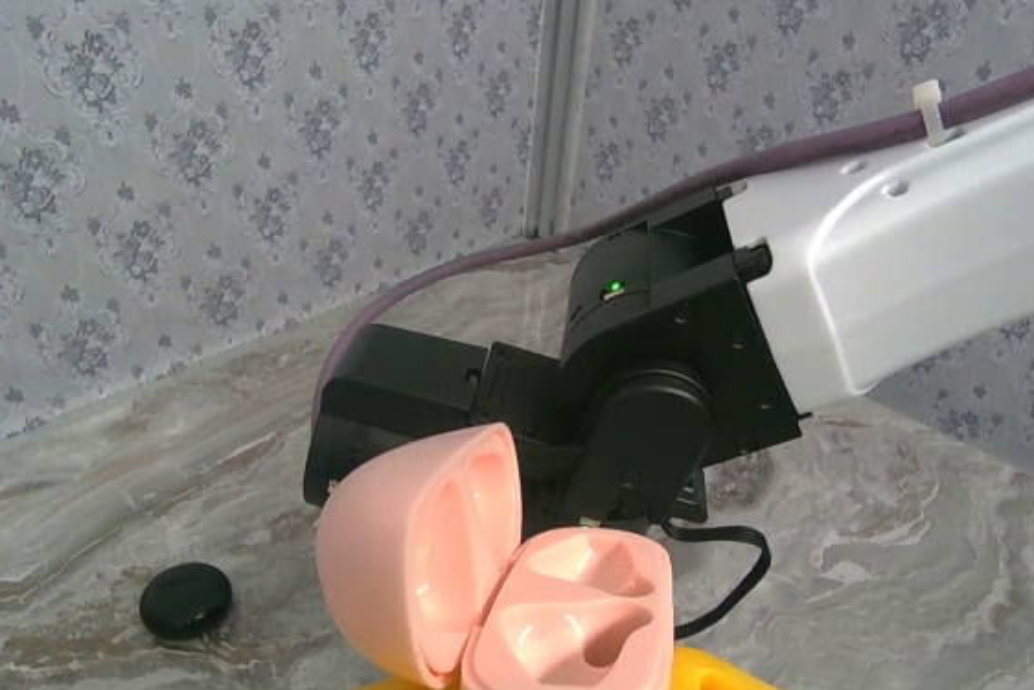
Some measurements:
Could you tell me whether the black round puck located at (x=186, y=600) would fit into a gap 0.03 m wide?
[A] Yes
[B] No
[B]
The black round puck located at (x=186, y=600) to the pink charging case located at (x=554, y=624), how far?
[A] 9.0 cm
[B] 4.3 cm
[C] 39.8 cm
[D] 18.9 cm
[C]
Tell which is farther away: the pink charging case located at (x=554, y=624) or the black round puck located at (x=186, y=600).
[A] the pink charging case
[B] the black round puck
[B]
